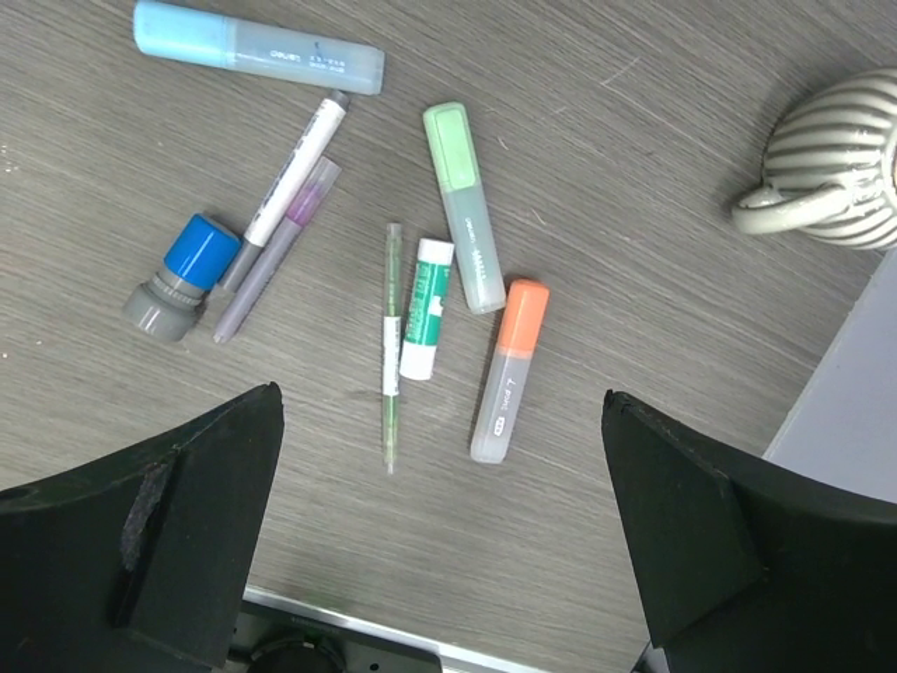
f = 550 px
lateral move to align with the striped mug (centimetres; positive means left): -20.5
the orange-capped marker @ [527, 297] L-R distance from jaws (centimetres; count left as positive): -4.7
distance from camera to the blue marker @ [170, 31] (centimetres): 25.7
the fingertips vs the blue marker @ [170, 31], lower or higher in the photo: lower
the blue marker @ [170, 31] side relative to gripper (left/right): left
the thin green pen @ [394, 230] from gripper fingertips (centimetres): 18.1
